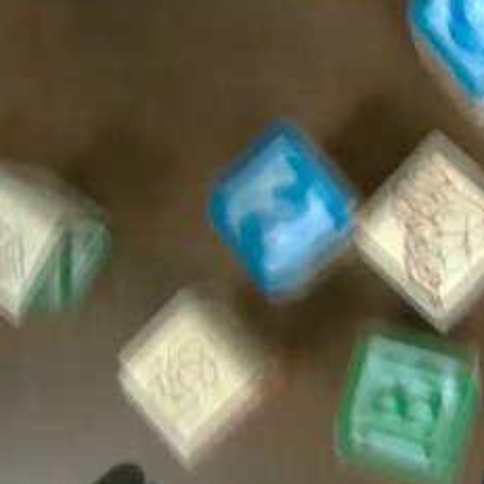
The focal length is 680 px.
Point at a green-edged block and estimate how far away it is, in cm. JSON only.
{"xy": [409, 403], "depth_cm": 16.7}
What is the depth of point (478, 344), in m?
0.19
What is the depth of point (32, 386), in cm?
22.9
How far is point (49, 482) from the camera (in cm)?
22.6
